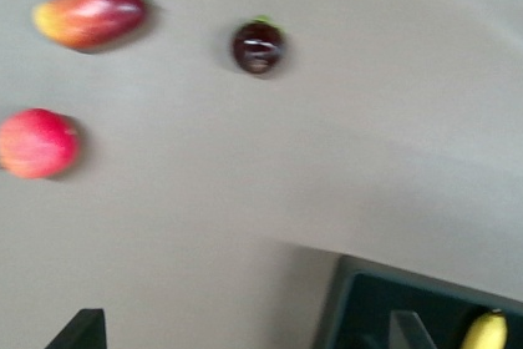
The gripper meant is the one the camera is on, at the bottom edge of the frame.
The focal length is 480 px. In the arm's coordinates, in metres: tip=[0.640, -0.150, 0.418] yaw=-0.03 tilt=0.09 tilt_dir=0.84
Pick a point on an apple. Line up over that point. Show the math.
Apple: at (34, 141)
Where the gripper would land: (249, 199)
Offset right in the image: about -0.226 m
Offset up in the image: about 0.074 m
Image right, in the arm's axes = (cos(yaw), sin(yaw)) = (cos(-0.03), sin(-0.03)) = (1.000, -0.030)
Image up, in the arm's axes = (-sin(yaw), cos(yaw)) = (0.030, 1.000)
Move = offset right * image right + offset up * image up = -0.226 * (1.000, -0.030) + 0.074 * (0.030, 1.000) = (-0.224, 0.081) m
Goal = tip + move = (0.640, -0.150) + (-0.224, 0.081) = (0.416, -0.069) m
Distance to move = sqrt((-0.224)^2 + 0.081^2) = 0.238 m
Already lined up (within 0.02 m)? 0.238 >= 0.02, so no
